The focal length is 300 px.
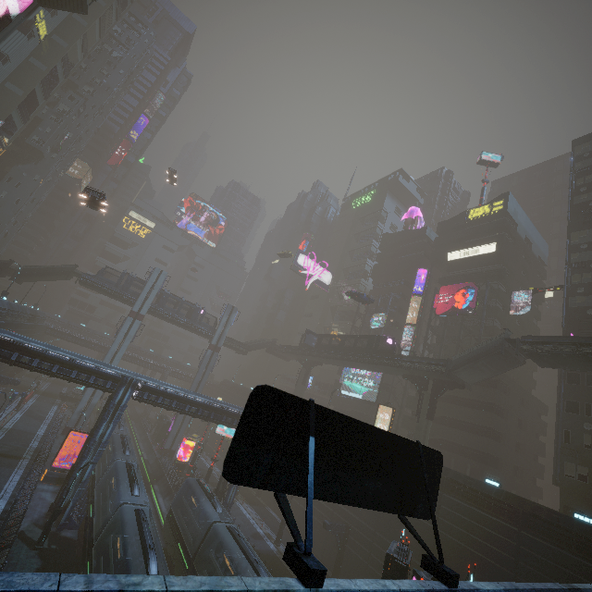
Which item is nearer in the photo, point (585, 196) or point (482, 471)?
point (482, 471)

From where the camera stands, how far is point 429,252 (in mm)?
59156

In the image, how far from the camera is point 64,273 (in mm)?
44219

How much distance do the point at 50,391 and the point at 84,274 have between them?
33.3m

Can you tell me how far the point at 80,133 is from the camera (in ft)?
217

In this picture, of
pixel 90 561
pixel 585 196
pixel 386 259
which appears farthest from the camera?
pixel 386 259

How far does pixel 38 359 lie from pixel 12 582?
1021 inches

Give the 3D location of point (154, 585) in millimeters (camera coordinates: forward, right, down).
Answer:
(3842, -1831, 3752)

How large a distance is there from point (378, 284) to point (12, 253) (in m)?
93.2

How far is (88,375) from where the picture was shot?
2464cm

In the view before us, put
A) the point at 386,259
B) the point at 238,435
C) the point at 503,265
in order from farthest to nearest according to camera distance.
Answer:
the point at 386,259
the point at 503,265
the point at 238,435

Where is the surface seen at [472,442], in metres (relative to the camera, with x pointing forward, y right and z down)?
(36.28, 21.60, 17.97)

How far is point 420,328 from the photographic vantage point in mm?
55438

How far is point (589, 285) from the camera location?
3362 centimetres

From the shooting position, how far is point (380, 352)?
134 ft

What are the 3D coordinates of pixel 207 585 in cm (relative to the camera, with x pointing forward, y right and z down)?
(420, -125, 410)

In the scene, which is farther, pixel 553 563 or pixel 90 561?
pixel 553 563

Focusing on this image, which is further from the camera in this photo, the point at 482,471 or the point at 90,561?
the point at 482,471

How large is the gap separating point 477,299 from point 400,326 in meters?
17.1

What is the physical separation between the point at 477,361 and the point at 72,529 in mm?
39213

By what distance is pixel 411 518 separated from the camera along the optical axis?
91.5 ft

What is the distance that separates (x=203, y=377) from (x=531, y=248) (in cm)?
6184

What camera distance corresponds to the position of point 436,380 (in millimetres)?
36031
